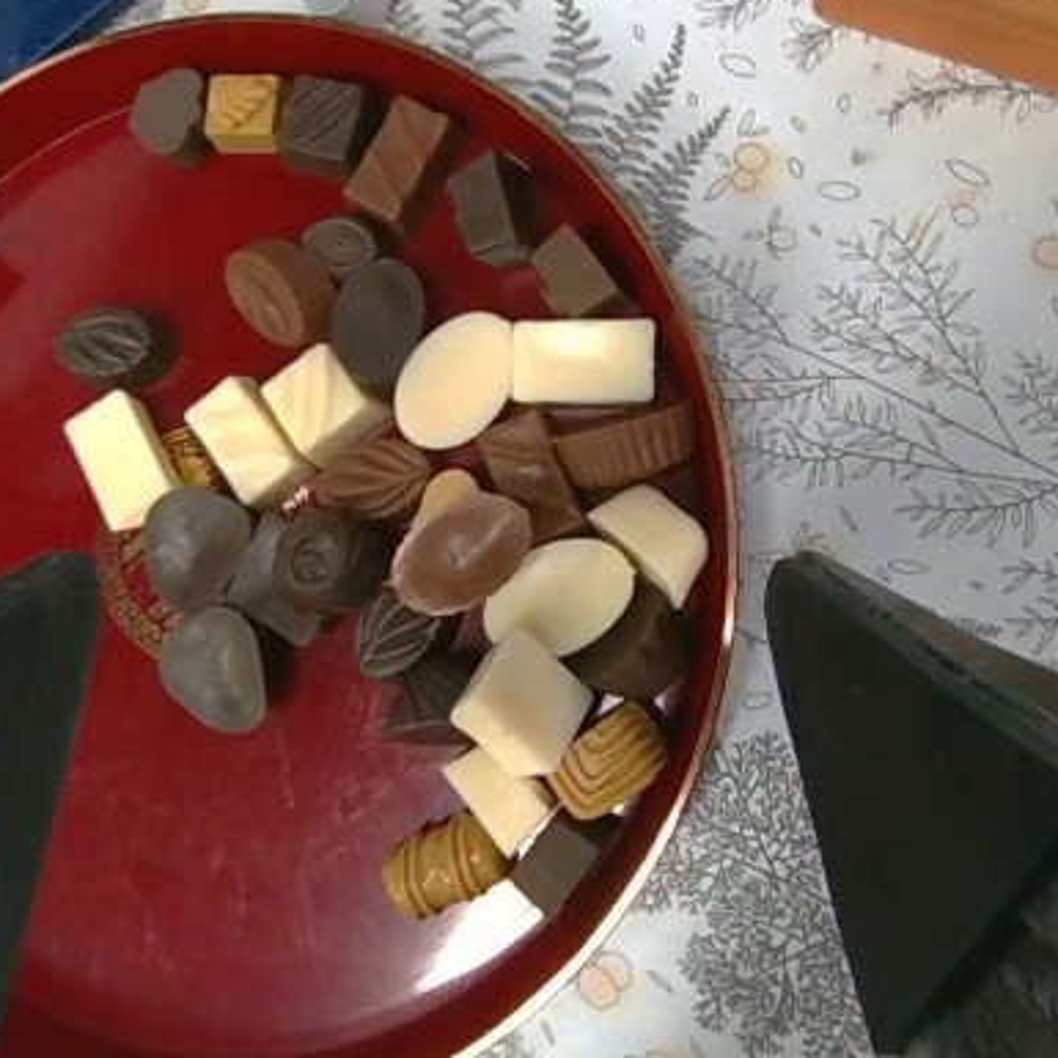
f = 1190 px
- Suppose the image is mirrored so that its left and right trade places. Is the chocolate at column 276, row 281 then on the right or left side?
- Right
- Suppose a robot must pull the red plate at column 226, row 957, not push it, so it lines up with the image centre. Which side of the red plate at column 226, row 957 should the gripper hold, right or left?
- Right
